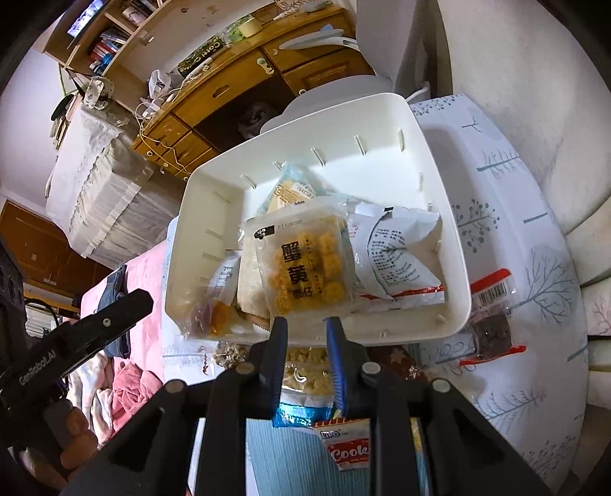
How far is the white basket @ [381, 171] from me, looking through this camera? A rough figure will do.
roughly 11 inches
Give me the range from the camera to the brown bar @ [492, 335]. A rough figure will do.
roughly 6 inches
the point at [212, 140] further from lens than the yellow puff packet @ [305, 274]
yes
What depth does the camera see the white packet @ [396, 259] at? A rough figure will do.
roughly 7 inches
